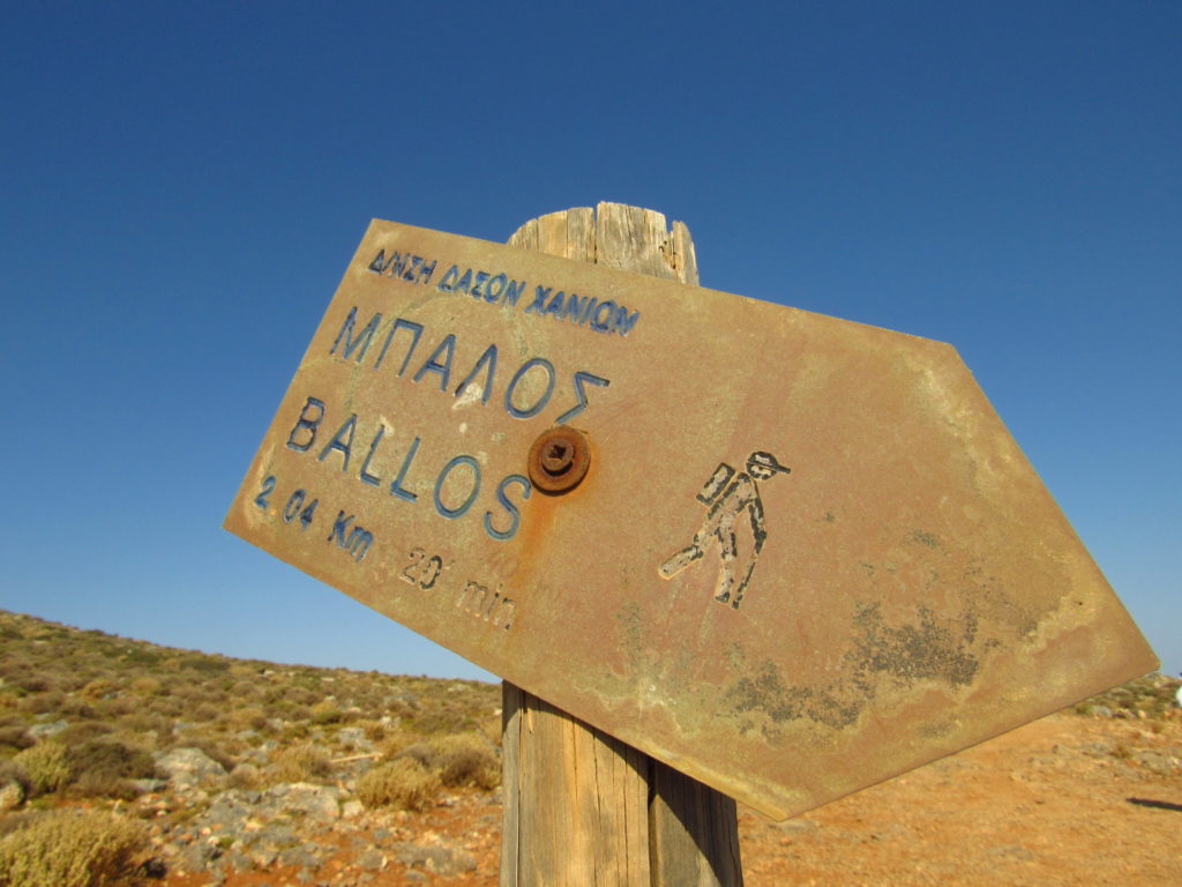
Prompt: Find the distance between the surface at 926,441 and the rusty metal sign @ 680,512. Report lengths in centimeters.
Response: That's roughly 10.9 centimeters.

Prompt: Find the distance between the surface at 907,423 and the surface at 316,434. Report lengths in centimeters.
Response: That's roughly 29.2 centimeters.

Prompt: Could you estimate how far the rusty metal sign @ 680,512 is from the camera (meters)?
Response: Roughly 0.367 meters from the viewpoint.

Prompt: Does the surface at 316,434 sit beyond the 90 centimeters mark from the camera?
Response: No.

